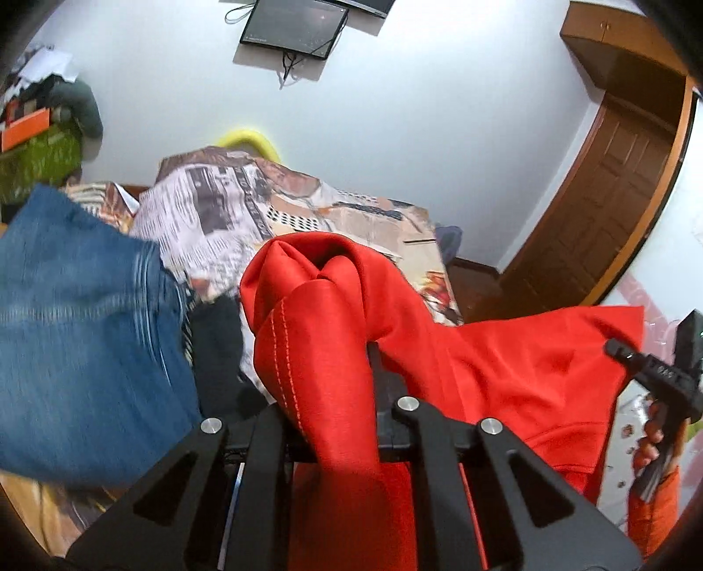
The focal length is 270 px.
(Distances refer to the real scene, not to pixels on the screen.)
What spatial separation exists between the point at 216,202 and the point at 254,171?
14.6 cm

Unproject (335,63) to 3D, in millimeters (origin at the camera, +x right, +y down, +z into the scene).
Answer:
(-79, -984, 911)

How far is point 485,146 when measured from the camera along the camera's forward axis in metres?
1.34

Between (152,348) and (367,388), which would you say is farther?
(152,348)

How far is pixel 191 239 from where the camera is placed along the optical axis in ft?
1.24

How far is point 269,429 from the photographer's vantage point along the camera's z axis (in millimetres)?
67

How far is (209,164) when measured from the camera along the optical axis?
46.0 centimetres

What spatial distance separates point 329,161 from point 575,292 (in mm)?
1780

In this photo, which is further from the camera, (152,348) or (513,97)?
(513,97)

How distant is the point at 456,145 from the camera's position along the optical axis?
1316 millimetres

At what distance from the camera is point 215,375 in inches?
9.94

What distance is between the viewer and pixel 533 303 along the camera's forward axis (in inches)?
67.70

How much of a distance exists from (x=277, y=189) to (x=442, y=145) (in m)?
1.14

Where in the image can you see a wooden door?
(615, 197)

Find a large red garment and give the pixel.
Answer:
(505, 374)

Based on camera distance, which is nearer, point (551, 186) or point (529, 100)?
point (529, 100)

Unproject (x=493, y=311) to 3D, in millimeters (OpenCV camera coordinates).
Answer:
(988, 201, 1709)

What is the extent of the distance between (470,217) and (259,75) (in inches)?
61.16

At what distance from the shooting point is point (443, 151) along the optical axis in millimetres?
1336
